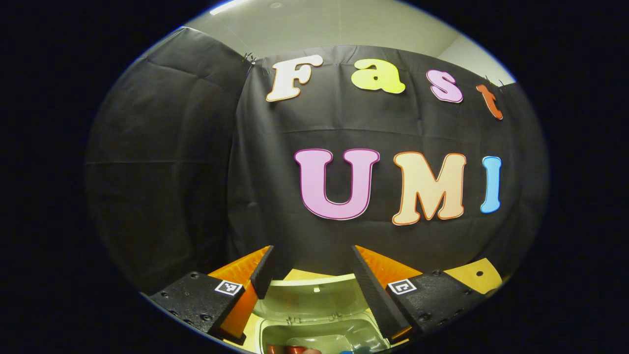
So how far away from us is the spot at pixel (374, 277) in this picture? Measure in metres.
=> 0.08 metres.
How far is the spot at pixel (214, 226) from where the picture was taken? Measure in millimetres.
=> 548 millimetres.
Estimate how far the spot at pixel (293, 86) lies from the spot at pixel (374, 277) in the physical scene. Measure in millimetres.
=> 753 millimetres.
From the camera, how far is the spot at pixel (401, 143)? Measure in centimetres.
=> 48 centimetres.
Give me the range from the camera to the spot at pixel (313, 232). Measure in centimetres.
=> 59 centimetres.
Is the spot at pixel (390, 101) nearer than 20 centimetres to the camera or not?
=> No.
